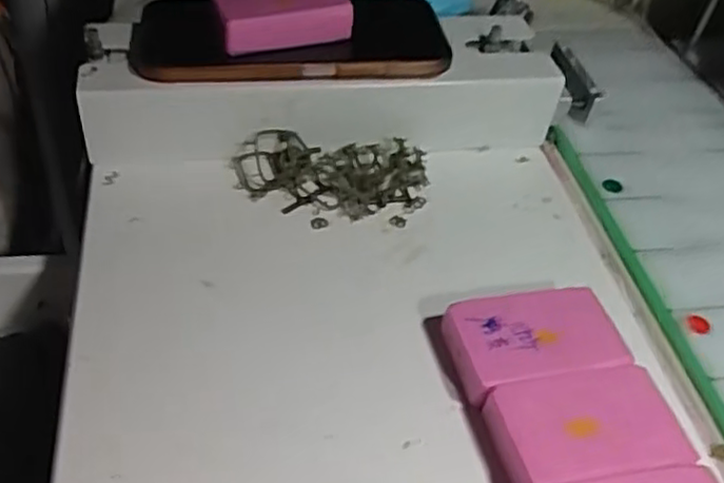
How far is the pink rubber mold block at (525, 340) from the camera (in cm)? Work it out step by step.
Edge pixels: (451, 359), (607, 314)
True size ≈ 6.9 cm
Size in the image = √((607 − 451)² + (359 − 314)²) = 162 px
Focal length ≈ 720 px
Depth = focal length × true size ÷ size in the image = 720 × 6.9 ÷ 162 = 30.7 cm
